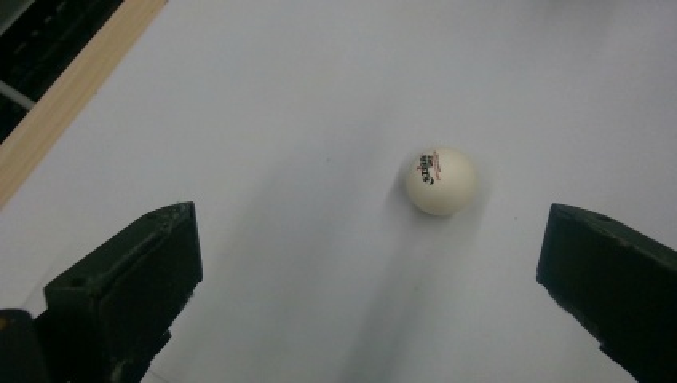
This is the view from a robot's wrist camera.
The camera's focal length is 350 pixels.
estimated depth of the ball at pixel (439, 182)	7.4 inches.
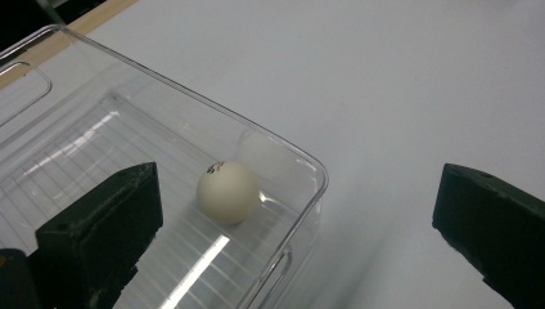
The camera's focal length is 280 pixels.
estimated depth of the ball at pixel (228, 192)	6.7 inches.
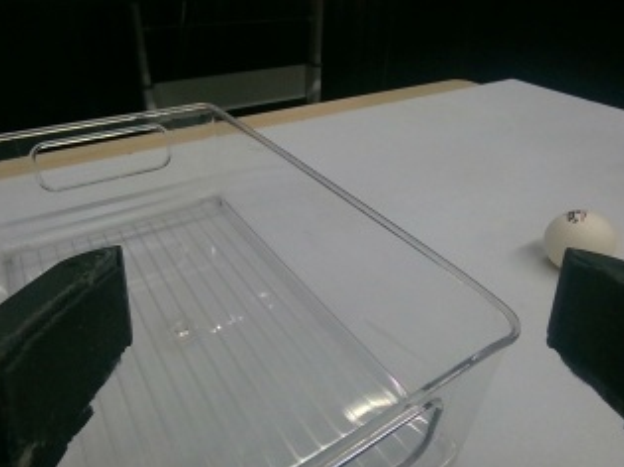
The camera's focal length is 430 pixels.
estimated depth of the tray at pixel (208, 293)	10.4 inches.
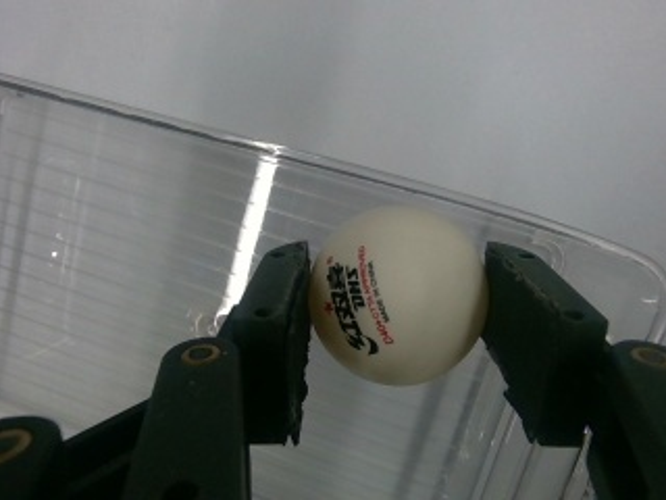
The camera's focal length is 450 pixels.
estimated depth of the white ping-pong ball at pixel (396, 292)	3.1 inches.
